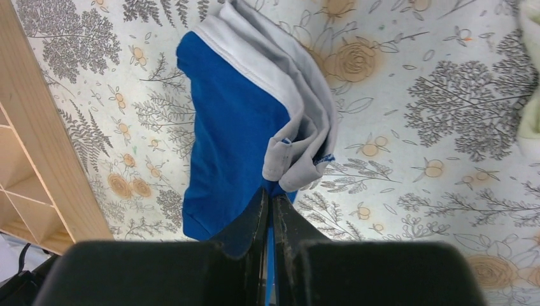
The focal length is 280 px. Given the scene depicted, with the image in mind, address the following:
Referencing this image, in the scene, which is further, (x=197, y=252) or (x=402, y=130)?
(x=402, y=130)

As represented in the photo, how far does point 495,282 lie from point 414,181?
115 mm

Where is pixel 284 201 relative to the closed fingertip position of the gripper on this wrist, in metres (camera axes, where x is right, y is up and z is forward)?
(0.006, -0.001, -0.035)

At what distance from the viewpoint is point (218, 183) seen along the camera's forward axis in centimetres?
26.3

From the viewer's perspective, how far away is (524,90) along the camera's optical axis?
0.16m

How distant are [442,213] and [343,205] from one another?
7.6 centimetres

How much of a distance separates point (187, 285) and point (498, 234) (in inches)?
10.00

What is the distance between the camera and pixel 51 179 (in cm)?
33.8

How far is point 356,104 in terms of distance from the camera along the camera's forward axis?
0.20 m

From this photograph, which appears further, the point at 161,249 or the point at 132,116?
the point at 132,116

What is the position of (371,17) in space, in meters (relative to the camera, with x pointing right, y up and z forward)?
(0.062, 0.086, 0.170)

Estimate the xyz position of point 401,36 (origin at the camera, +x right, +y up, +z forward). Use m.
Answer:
(0.080, 0.074, 0.169)

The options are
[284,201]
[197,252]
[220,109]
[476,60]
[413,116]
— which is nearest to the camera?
[197,252]

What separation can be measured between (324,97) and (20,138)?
1.101 ft

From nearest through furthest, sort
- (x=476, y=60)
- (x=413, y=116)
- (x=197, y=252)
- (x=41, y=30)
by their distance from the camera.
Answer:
(x=197, y=252)
(x=476, y=60)
(x=413, y=116)
(x=41, y=30)

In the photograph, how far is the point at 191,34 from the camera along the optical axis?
0.704 feet

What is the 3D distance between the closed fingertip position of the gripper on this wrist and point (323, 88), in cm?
8.0

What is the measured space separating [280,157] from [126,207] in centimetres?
32.7

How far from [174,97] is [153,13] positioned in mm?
72

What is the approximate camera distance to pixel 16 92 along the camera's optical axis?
292 millimetres

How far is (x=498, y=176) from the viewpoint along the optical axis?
0.19 m

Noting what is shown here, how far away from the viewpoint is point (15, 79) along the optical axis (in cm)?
29.0

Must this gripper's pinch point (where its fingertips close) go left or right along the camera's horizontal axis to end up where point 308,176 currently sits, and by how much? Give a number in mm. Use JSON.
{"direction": "right", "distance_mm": 19}

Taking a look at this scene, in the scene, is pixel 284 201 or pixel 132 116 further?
pixel 132 116

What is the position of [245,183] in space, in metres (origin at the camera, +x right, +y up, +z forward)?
(-0.024, -0.024, 0.246)

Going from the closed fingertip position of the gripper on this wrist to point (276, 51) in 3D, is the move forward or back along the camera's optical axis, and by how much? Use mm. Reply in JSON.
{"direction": "forward", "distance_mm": 43}

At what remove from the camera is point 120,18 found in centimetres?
23.9
